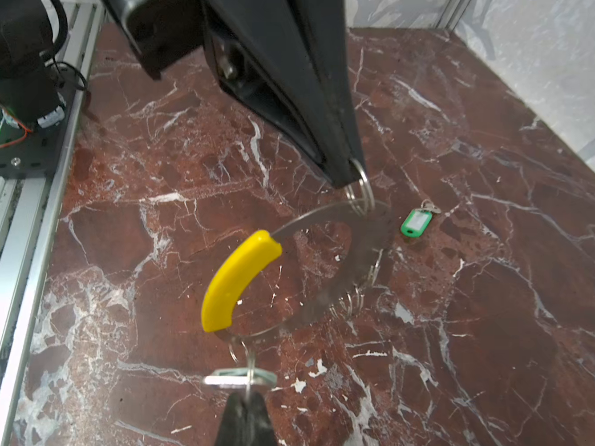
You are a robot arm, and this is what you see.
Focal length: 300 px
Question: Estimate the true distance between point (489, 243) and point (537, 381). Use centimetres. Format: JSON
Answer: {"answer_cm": 13.8}

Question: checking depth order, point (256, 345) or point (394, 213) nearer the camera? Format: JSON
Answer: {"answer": "point (256, 345)"}

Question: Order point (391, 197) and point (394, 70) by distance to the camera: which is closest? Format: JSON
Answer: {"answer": "point (391, 197)"}

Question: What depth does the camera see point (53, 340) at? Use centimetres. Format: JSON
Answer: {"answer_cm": 21.6}

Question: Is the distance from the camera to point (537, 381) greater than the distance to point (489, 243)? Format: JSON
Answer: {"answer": false}

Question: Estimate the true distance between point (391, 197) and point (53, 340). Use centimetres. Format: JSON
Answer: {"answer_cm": 38.5}

